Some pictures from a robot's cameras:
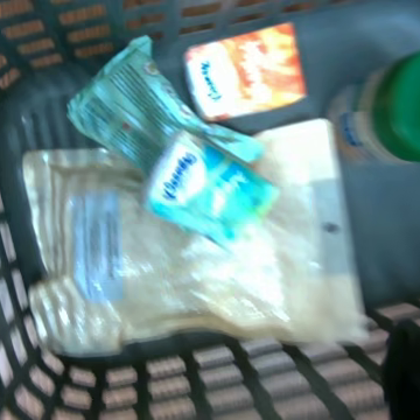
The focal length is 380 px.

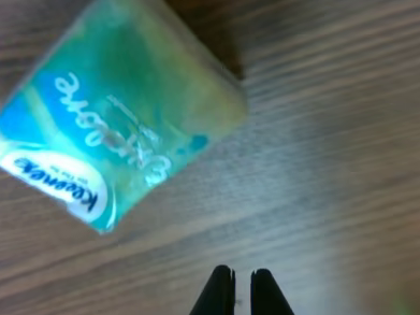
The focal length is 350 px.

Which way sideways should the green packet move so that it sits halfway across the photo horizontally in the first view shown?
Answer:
Right.
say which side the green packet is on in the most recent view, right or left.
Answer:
Left.
